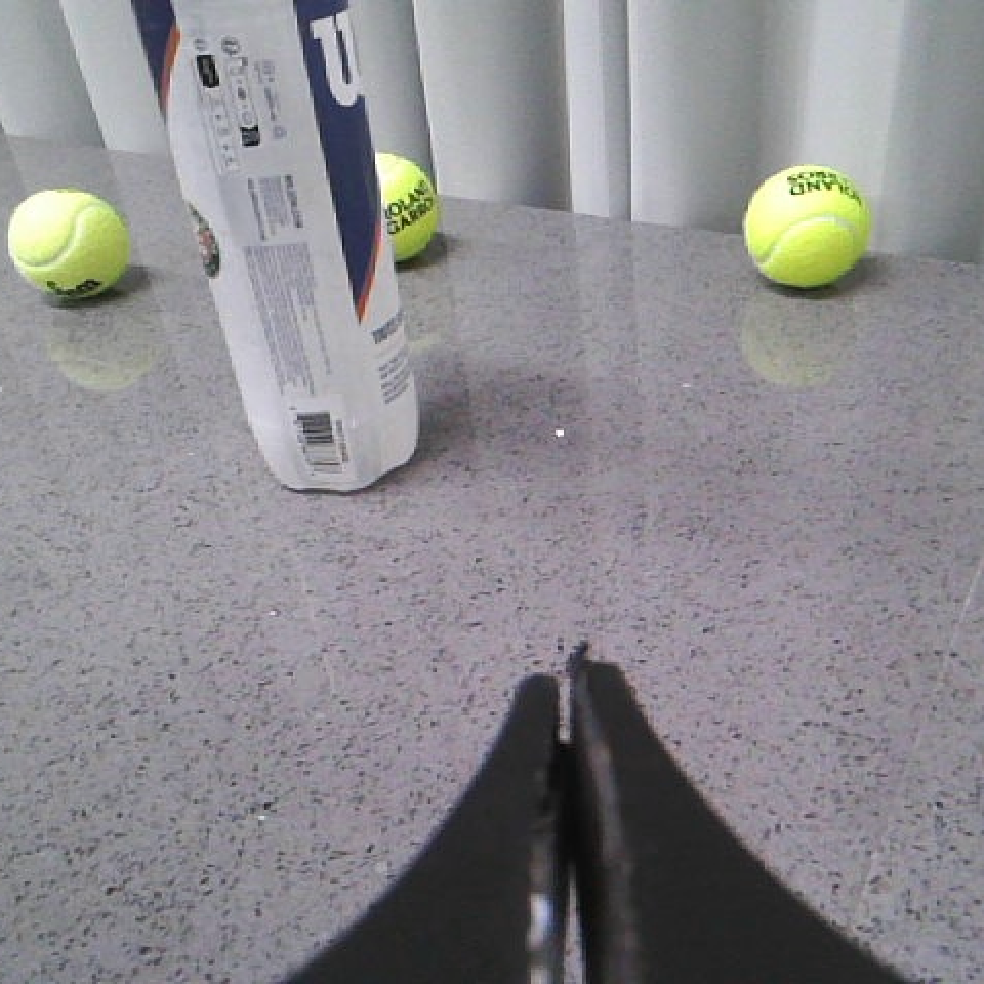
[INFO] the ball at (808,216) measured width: 68 mm
